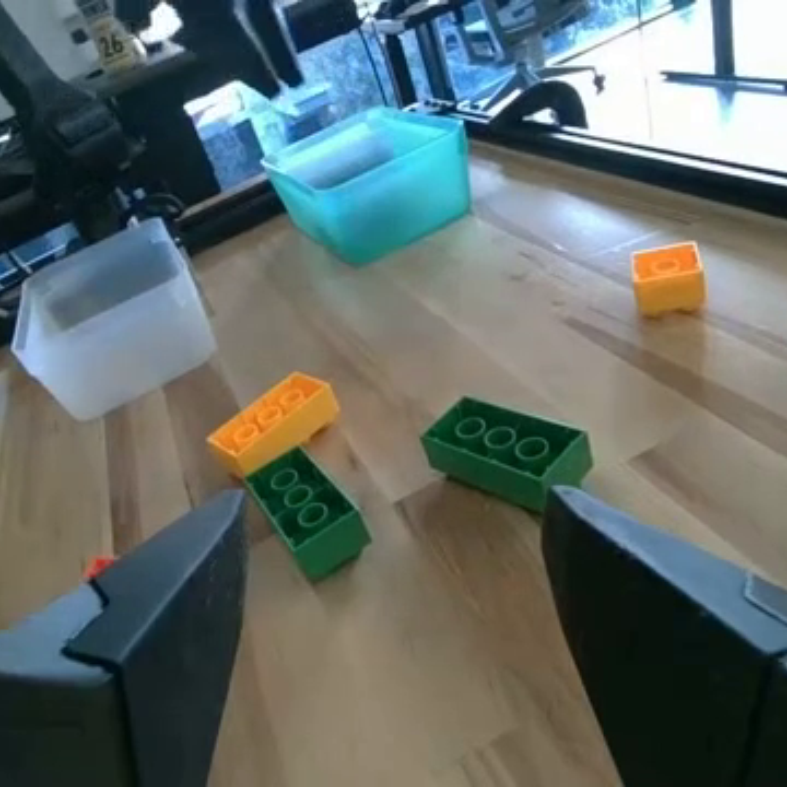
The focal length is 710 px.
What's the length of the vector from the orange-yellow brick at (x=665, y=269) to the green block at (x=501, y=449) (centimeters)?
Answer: 14.3 centimeters
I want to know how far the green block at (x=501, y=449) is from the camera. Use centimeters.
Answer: 29.1 centimeters
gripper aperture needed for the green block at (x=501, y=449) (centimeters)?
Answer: 3.6 centimeters
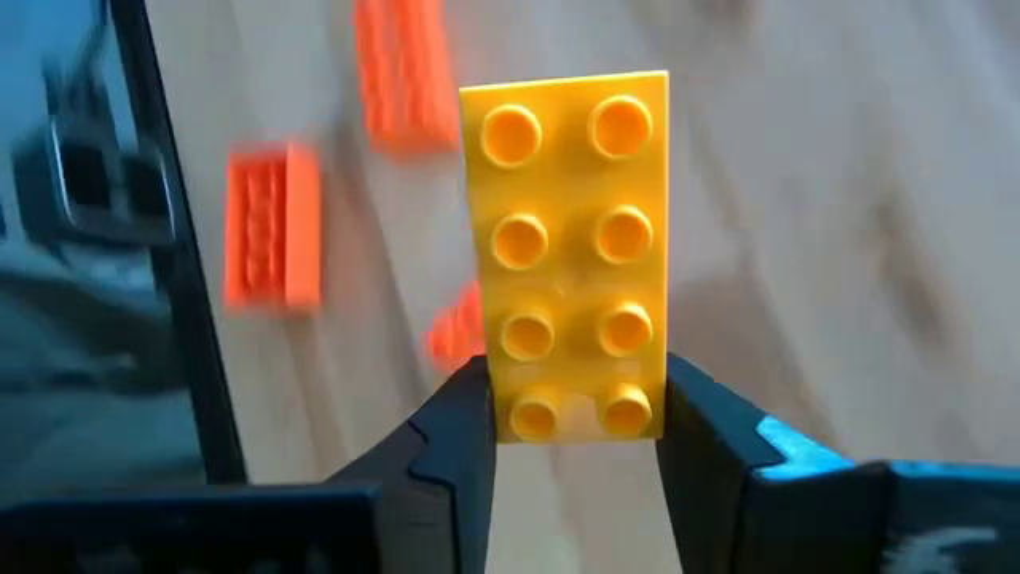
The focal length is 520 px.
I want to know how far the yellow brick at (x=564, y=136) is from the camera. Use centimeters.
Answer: 7.8 centimeters
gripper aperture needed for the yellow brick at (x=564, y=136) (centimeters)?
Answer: 3.1 centimeters
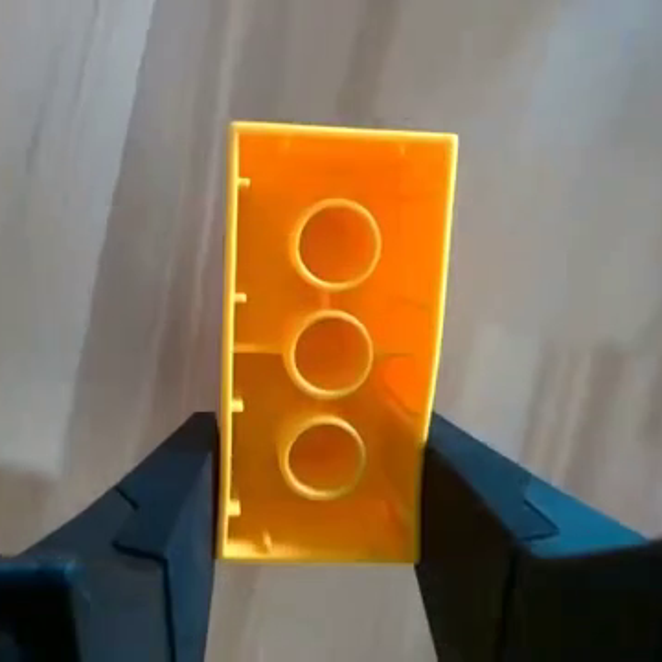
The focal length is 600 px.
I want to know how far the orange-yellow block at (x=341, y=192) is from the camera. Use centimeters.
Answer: 8.6 centimeters
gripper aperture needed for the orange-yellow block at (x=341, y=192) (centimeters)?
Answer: 3.1 centimeters
